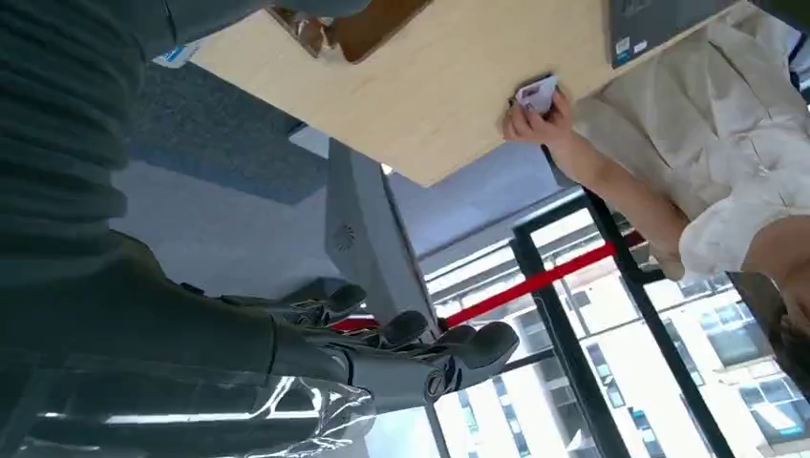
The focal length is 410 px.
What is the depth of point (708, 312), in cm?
310.8
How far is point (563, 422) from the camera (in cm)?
331.5
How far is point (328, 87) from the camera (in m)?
0.447
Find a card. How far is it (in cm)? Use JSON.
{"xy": [535, 95], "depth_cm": 56.9}
